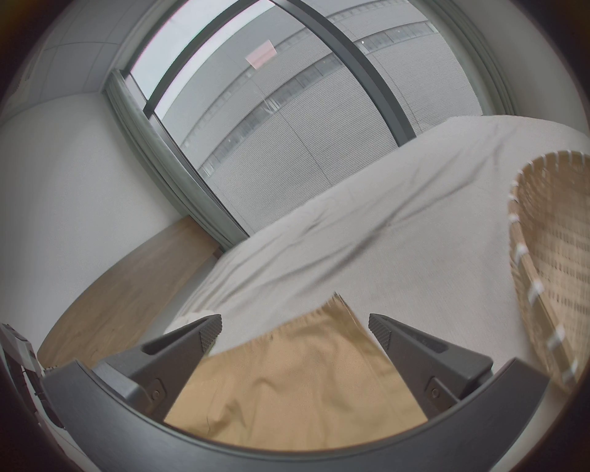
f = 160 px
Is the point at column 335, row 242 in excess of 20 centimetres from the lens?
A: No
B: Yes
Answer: B
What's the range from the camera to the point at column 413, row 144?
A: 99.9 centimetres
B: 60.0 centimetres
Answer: B
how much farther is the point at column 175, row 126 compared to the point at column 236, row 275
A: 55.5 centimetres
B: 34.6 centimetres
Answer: B
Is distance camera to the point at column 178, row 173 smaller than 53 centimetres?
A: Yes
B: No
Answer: B
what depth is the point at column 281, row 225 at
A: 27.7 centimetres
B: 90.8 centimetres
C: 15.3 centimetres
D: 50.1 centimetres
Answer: B
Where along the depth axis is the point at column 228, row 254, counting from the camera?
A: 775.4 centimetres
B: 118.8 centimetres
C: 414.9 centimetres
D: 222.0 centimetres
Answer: B
